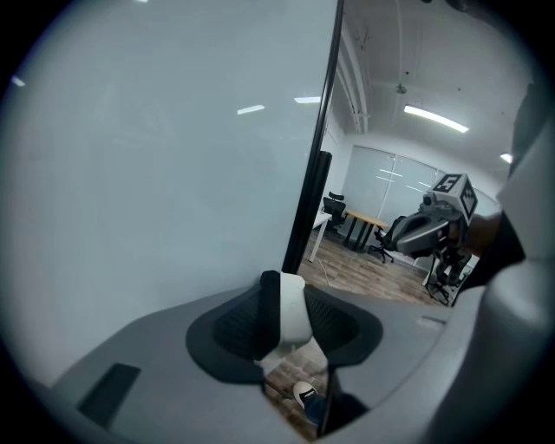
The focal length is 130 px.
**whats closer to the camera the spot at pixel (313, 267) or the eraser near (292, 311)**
eraser near (292, 311)

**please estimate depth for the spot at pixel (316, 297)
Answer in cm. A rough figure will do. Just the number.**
8

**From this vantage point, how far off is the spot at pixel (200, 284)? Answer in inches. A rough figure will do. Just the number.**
3

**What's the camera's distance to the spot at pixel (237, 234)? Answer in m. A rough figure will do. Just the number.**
0.09

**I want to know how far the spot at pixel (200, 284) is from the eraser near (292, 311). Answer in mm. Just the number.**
69

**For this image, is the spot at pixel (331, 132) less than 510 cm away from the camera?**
Yes.

